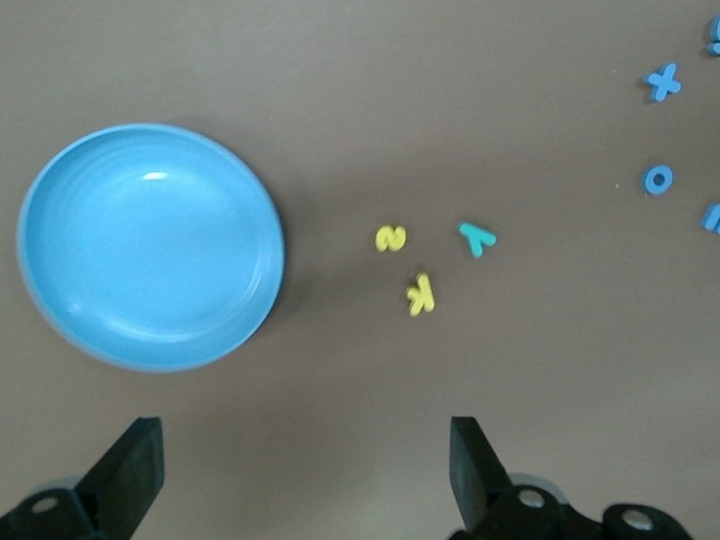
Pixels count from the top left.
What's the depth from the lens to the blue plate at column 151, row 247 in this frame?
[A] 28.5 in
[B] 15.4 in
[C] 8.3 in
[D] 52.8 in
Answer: B
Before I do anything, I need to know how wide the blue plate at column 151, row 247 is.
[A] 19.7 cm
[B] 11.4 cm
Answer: A
